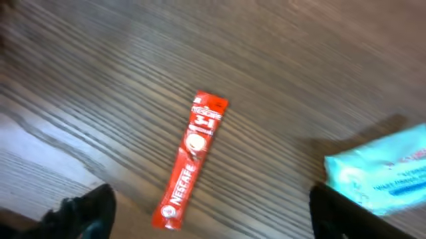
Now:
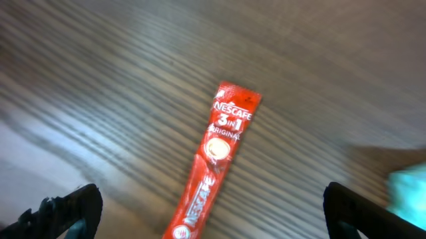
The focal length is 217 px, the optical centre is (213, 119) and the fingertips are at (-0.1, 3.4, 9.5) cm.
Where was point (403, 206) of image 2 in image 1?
[332, 181]
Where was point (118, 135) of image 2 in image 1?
[116, 133]
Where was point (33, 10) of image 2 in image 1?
[46, 35]
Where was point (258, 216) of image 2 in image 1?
[229, 196]
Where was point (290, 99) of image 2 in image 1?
[250, 104]
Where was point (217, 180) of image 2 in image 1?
[196, 168]
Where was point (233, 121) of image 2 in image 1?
[207, 120]
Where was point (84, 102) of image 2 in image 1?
[89, 107]
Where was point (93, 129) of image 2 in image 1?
[96, 129]
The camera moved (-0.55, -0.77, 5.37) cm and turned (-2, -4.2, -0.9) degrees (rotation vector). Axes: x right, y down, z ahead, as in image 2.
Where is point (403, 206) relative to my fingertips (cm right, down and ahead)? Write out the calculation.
Same point in image 1: (332, 181)
Lens distortion: small
Corrected for the turn = (332, 181) rotated by (2, 4.2, 0.9) degrees = (351, 177)
Shift in x = 351 - 403 = -52 px
Pixels from centre = 351 - 213 = 138 px
Depth = (focal length * move right - pixels from centre * move ahead) / shift = (217 * (-0.55) - 138 * 5.37) / (-52) = (-119.35 - 741.06) / (-52) = -860.41 / (-52) = 16.5 cm
Right of the camera ≈ 14.7 cm
Down from the camera ≈ 6.7 cm
From the fingertips = (right, down, depth) - fingertips = (14.7, 6.7, 16.5) - (-0.1, 3.4, 9.5) = (14.8, 3.3, 7.0) cm
If I closed now, would that point be between the fingertips? no
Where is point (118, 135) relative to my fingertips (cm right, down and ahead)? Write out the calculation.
Same point in image 1: (116, 133)
Lens distortion: small
Corrected for the turn = (116, 133) rotated by (2, 4.2, 0.9) degrees = (134, 124)
Shift in x = 134 - 118 = 16 px
Pixels from centre = 134 - 213 = -79 px
Depth = (focal length * move right - pixels from centre * move ahead) / shift = (217 * (-0.55) - (-79) * 5.37) / 16 = (-119.35 - (-424.23)) / 16 = 304.88 / 16 = 19.1 cm
Right of the camera = (x - centre x) * depth / focal length = (118 - 213) * 19.1 / 217 = -8.4 cm
Down from the camera = (y - centre y) * depth / focal length = (135 - 119) * 19.1 / 217 = 1.4 cm
From the fingertips = (right, down, depth) - fingertips = (-8.4, 1.4, 19.1) - (-0.1, 3.4, 9.5) = (-8.3, -2.0, 9.6) cm
If I closed now, would that point be between the fingertips? no
